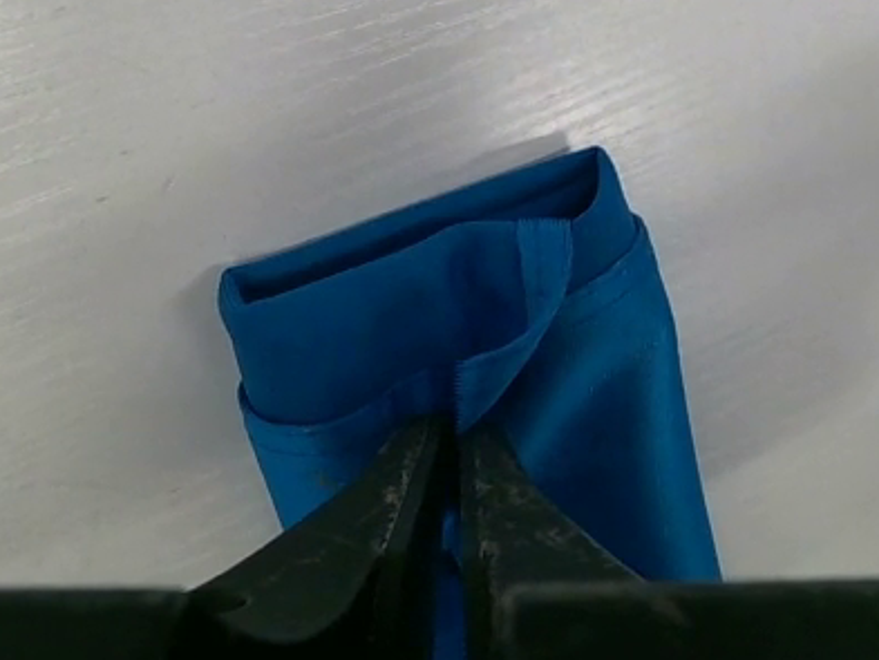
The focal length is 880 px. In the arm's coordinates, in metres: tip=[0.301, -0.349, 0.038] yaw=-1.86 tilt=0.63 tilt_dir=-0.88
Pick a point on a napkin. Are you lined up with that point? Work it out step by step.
Napkin: pixel (506, 291)
Going straight down, the gripper lands at: (409, 378)
Error right in the picture ≈ 0.014 m
Error up in the picture ≈ 0.021 m
Picture right, in the arm's axes = (cos(yaw), sin(yaw)) = (cos(-1.86), sin(-1.86)) = (-0.285, -0.958)
Picture up, in the arm's axes = (-sin(yaw), cos(yaw)) = (0.958, -0.285)
Move = error right × picture right + error up × picture up = 0.014 × (-0.285, -0.958) + 0.021 × (0.958, -0.285) = (0.016, -0.019) m
Goal = tip + move = (0.301, -0.349) + (0.016, -0.019) = (0.317, -0.368) m
Length of the move = √(0.016² + (-0.019)²) = 0.025 m
Lined up (within 0.02 m)? 0.025 ≥ 0.02, so no
